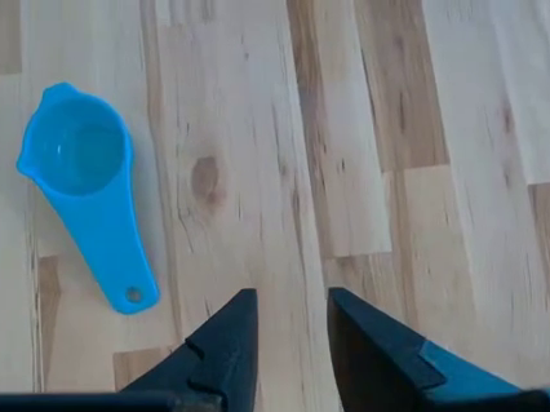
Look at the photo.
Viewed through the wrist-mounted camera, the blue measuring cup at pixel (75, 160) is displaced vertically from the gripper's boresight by 0.008 metres up.
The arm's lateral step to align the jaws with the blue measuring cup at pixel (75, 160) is 0.122 metres left.
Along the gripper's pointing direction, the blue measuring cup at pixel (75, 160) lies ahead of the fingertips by 0.158 metres.
